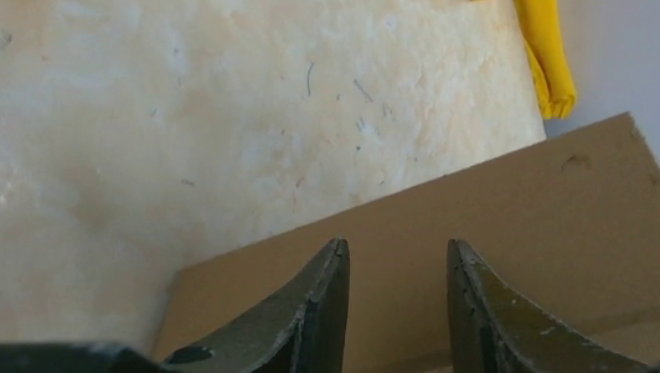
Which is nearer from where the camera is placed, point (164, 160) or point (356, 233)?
point (356, 233)

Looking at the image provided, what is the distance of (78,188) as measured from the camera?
0.201 metres

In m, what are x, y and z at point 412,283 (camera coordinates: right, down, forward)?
(0.024, 0.028, 0.156)

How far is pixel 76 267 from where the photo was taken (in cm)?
19.8

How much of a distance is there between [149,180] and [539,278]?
0.512 feet

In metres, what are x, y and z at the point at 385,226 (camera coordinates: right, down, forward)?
(0.019, 0.013, 0.176)

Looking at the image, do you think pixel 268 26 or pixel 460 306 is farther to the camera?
pixel 268 26

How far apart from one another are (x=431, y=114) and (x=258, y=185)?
203 millimetres

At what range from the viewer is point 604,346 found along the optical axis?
12.0 cm

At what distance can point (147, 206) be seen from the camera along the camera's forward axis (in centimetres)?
22.1

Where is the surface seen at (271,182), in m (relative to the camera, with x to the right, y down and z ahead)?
(-0.029, -0.002, 0.277)

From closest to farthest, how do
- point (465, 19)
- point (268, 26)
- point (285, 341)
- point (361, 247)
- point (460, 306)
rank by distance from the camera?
point (285, 341) < point (460, 306) < point (361, 247) < point (268, 26) < point (465, 19)

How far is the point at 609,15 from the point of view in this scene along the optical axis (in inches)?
25.83

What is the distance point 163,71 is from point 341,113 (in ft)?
0.409

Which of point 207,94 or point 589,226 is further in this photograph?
point 207,94

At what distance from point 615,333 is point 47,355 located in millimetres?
120

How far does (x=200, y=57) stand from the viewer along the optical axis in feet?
0.809

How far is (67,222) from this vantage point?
19.7 centimetres

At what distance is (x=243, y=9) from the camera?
270 mm

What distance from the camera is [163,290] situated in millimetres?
225

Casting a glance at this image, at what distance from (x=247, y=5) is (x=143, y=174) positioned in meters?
0.104

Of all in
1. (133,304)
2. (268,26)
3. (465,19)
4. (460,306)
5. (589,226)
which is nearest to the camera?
(460,306)

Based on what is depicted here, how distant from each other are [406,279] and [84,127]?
0.129 meters
